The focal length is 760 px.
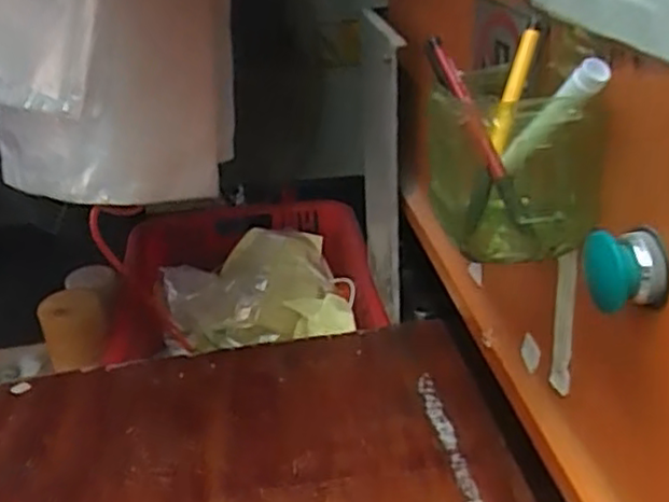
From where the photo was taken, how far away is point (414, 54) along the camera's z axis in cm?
69.7

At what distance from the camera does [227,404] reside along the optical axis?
73.4 centimetres

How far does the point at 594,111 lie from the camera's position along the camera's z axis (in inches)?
14.31

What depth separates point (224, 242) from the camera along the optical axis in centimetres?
128.5

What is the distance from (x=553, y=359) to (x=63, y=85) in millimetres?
415

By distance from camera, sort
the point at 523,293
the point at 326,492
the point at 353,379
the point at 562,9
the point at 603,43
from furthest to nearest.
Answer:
the point at 353,379 → the point at 326,492 → the point at 523,293 → the point at 562,9 → the point at 603,43

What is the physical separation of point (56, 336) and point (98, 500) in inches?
14.59

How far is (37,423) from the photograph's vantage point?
0.739 meters

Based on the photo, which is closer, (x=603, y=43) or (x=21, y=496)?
(x=603, y=43)

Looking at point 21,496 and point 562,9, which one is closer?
point 562,9

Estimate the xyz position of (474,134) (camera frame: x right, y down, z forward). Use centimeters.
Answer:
(6.9, -5.7, 37.9)

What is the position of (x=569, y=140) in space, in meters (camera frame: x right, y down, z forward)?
(0.117, -0.055, 0.387)

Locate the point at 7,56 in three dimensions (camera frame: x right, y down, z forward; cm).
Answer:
(-25.9, -15.4, 59.4)

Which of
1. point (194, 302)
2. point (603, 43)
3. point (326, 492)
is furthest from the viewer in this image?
point (194, 302)

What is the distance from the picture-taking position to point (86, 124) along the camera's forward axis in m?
0.609

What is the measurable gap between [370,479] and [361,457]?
0.087ft

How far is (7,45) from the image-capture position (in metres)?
0.594

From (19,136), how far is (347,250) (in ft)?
2.093

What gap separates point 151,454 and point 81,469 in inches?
2.47

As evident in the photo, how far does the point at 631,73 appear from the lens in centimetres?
34.6

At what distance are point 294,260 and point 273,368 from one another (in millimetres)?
319

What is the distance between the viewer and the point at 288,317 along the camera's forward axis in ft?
3.406

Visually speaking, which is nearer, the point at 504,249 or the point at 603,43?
the point at 603,43
